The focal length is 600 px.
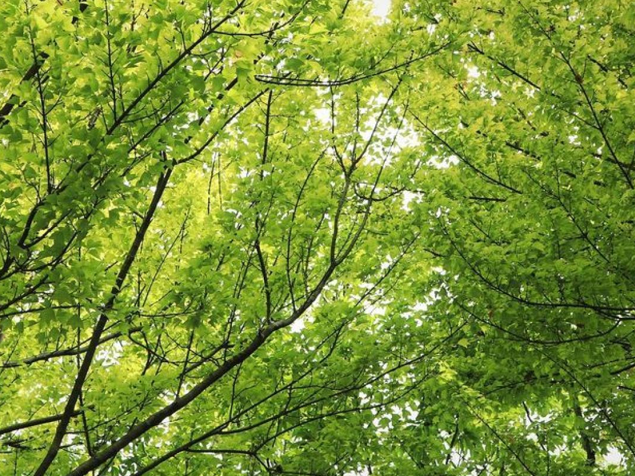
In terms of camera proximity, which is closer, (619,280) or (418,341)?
(619,280)

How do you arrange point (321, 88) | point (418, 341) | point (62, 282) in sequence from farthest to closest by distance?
point (418, 341), point (321, 88), point (62, 282)

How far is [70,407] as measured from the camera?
337 cm

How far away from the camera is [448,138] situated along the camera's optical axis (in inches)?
233

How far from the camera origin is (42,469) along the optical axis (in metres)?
3.22

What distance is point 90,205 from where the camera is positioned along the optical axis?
2.94 metres

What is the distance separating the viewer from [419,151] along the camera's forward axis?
5213mm

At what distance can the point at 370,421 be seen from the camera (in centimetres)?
562

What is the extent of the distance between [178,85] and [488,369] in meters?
4.01

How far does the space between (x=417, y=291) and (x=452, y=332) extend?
3.25 ft

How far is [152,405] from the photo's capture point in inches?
173

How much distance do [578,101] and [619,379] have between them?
100 inches

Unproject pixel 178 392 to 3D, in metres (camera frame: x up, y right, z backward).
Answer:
(-1.11, -1.00, -4.23)

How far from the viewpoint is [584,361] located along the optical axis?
495 centimetres

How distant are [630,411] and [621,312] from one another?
0.85 meters

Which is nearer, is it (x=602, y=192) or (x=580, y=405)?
(x=602, y=192)

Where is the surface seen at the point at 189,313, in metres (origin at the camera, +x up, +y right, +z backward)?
(-0.49, -0.84, -3.86)

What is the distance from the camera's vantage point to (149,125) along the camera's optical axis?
2.95 metres

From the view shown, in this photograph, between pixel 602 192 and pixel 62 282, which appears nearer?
pixel 62 282

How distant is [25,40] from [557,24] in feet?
13.3

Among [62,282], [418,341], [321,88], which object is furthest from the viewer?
[418,341]

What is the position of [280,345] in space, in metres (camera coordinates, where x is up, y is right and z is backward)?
(-0.99, -0.35, -5.50)

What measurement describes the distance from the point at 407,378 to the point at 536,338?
1.16m
